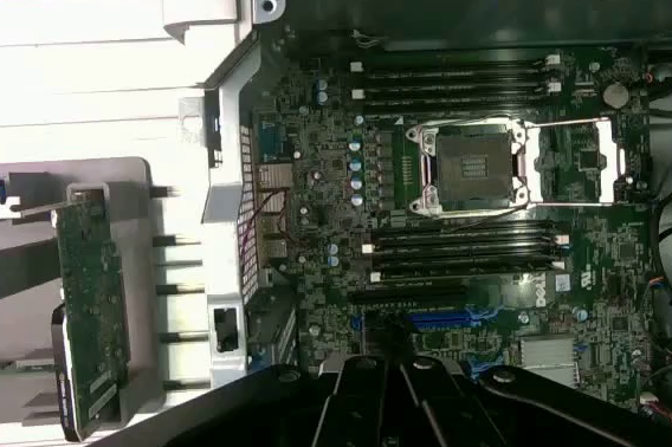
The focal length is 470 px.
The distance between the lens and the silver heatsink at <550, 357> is 0.363 m.
